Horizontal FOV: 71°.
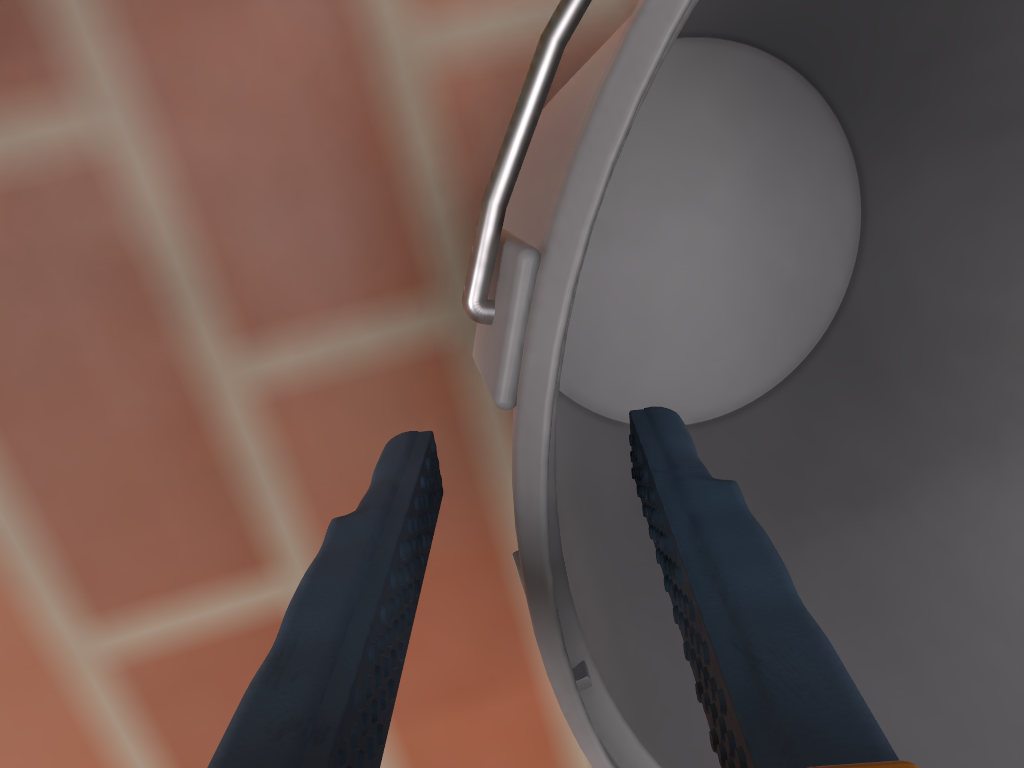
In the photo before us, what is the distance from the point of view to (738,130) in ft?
1.191

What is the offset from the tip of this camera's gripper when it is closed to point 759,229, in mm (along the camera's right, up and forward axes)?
(128, 99, 214)

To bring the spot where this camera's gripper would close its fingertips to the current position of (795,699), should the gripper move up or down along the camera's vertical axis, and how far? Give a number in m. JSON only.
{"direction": "down", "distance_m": 0.019}

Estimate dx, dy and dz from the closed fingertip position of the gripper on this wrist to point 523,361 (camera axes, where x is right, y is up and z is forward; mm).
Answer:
(-3, 19, -59)

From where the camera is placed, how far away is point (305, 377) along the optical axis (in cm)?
36.7

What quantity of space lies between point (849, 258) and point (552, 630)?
0.349 meters

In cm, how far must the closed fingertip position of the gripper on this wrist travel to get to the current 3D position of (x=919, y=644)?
18.5

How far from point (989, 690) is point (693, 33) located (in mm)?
297

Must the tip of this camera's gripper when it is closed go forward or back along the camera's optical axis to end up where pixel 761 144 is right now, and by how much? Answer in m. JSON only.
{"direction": "forward", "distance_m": 0.200}

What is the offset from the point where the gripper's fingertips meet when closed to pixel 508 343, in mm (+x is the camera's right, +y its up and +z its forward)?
(-6, 22, -58)

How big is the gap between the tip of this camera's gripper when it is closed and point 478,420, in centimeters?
22.5

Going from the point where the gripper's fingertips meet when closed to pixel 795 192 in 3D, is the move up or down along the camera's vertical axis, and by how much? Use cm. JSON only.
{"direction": "up", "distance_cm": 11.8}

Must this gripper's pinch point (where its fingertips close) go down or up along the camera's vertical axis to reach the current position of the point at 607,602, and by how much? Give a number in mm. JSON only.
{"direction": "down", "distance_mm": 46}

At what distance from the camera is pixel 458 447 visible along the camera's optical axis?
39.4cm

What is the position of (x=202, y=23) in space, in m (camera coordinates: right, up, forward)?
(-0.135, 0.157, 0.311)

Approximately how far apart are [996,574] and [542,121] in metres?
0.242

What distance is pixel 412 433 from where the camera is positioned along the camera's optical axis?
0.163 meters

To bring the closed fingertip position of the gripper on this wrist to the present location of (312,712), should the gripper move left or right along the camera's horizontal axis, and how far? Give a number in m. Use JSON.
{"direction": "left", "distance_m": 0.029}

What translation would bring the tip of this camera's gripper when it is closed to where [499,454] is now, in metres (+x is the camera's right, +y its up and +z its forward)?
(-0.012, -0.024, 0.232)

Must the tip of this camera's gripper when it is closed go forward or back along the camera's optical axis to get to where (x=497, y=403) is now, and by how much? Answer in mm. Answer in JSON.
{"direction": "back", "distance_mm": 55}
